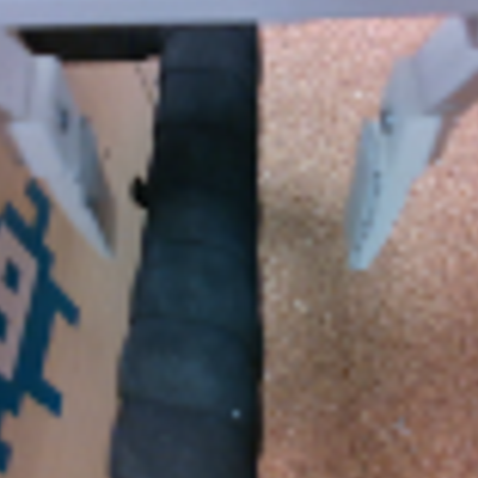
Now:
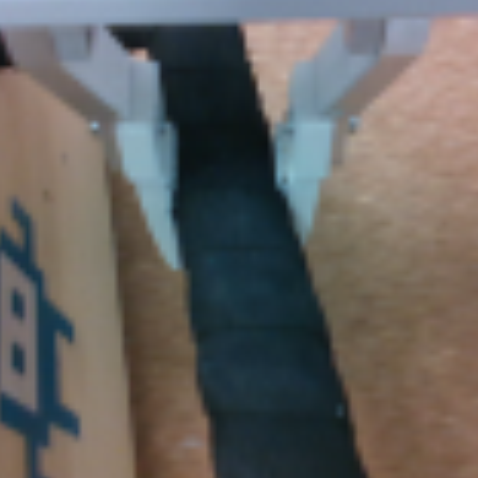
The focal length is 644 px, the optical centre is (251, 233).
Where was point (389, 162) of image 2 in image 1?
out of view
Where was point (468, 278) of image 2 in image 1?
out of view
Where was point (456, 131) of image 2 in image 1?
out of view
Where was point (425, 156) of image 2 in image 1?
out of view
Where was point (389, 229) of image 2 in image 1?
out of view
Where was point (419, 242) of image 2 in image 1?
out of view
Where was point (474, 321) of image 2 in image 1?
out of view
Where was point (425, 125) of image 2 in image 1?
out of view
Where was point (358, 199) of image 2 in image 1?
out of view
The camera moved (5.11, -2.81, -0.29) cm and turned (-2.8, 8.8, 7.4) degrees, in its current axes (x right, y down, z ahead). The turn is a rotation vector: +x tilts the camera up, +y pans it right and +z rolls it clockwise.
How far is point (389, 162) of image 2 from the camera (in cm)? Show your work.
Match in image 1: out of view, so can't triangulate
Depth by eye ~ 33.4 cm
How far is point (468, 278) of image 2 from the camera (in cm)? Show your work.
Match in image 1: out of view, so can't triangulate
Depth by eye ~ 29.7 cm
